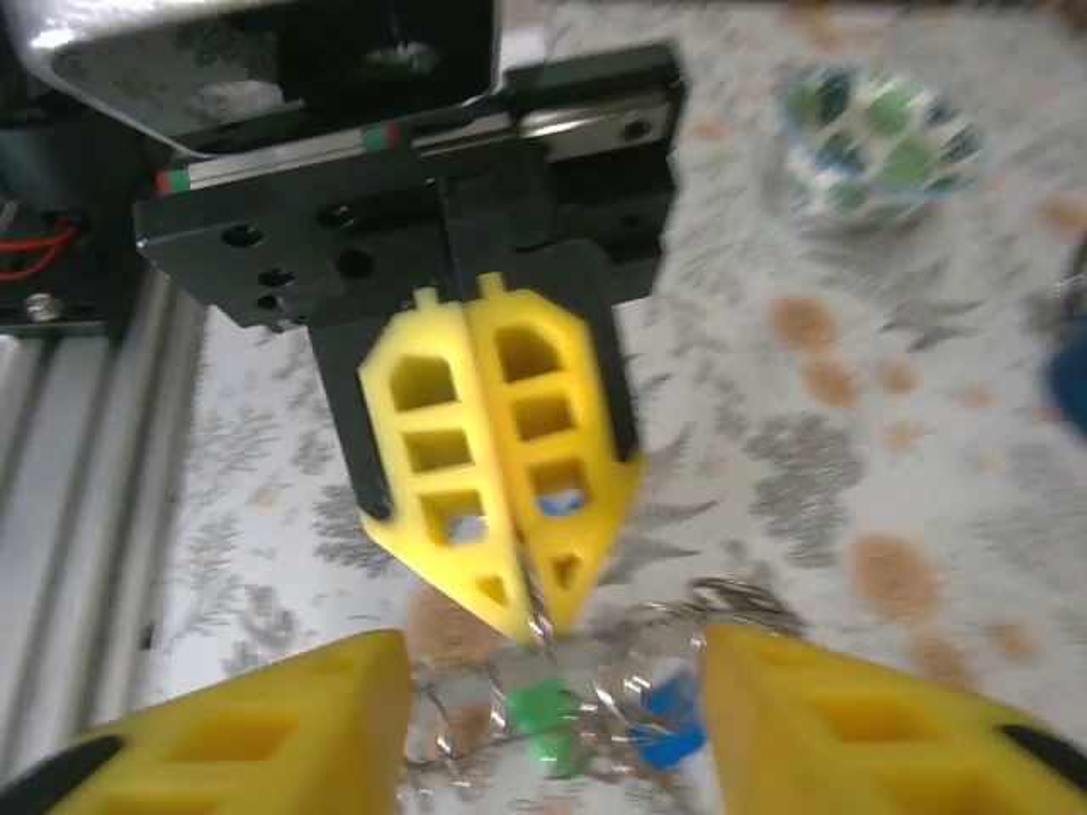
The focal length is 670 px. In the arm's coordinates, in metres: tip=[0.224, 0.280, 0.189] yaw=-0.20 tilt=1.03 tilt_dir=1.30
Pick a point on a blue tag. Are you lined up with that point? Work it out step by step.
Blue tag: pixel (676, 700)
Spot straight below the gripper: (497, 772)
Error right in the picture ≈ 0.067 m
Error up in the picture ≈ 0.023 m
Picture right, in the arm's axes = (cos(yaw), sin(yaw)) = (cos(-0.20), sin(-0.20)) = (0.980, -0.199)
Picture up, in the arm's axes = (-sin(yaw), cos(yaw)) = (0.199, 0.980)
Move = error right × picture right + error up × picture up = 0.067 × (0.980, -0.199) + 0.023 × (0.199, 0.980) = (0.070, 0.009) m
Goal = tip + move = (0.224, 0.280) + (0.070, 0.009) = (0.294, 0.289) m
Length of the move = √(0.070² + 0.009²) = 0.071 m
Lined up (within 0.02 m)? 0.071 ≥ 0.02, so no
